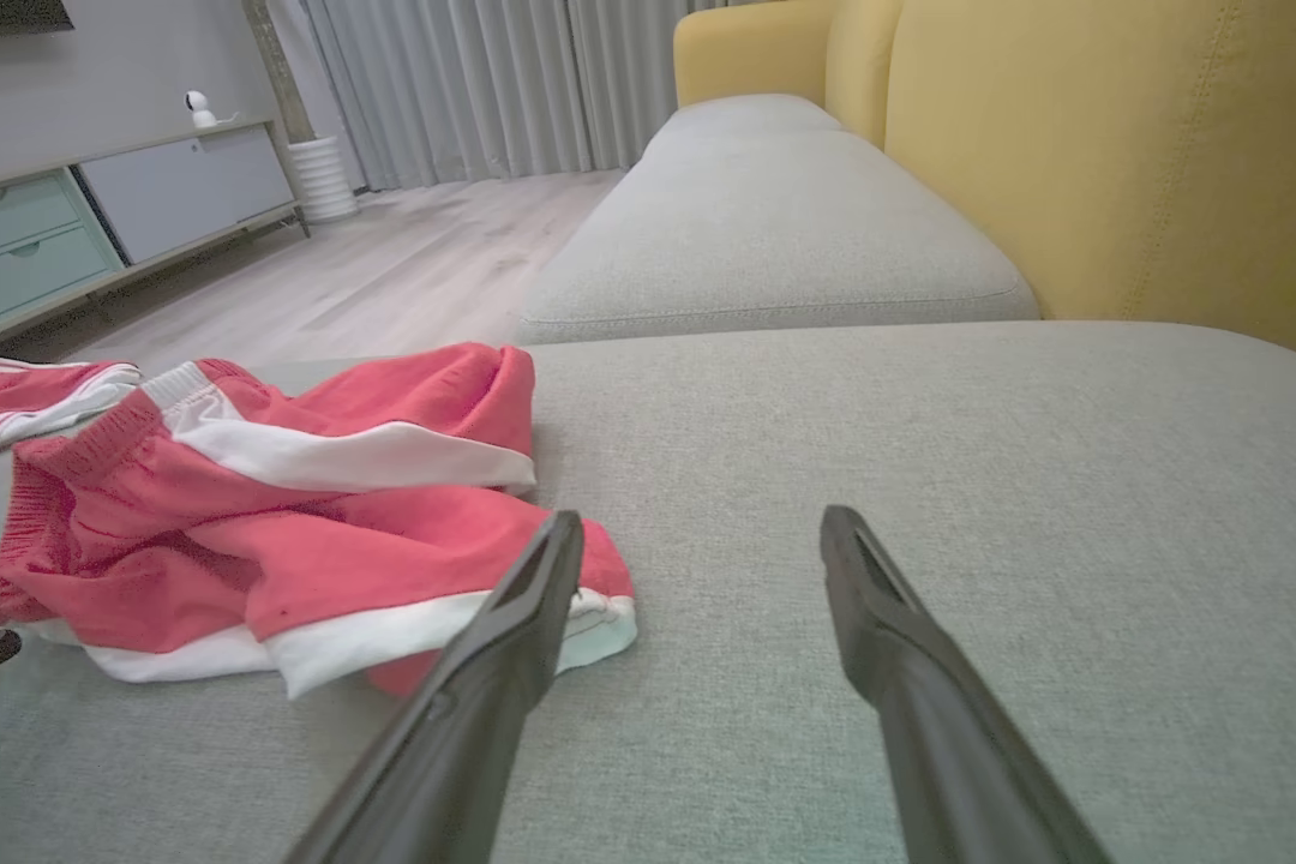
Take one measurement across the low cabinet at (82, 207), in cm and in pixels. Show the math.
True size ≈ 38.2 cm
Edge pixels: (63, 161), (115, 287)
Apparent size = √((115 − 63)² + (287 − 161)²) = 136 px
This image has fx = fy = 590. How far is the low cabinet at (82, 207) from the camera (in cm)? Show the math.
Distance from the camera = focal length × true size ÷ apparent size = 590 × 38.2 ÷ 136 = 165.7 cm
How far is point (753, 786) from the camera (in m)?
0.165
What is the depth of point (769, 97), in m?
2.188
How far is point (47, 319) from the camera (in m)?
1.940
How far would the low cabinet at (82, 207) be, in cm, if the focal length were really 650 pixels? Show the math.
Distance from the camera = focal length × true size ÷ apparent size = 650 × 38.2 ÷ 136 = 182.6 cm
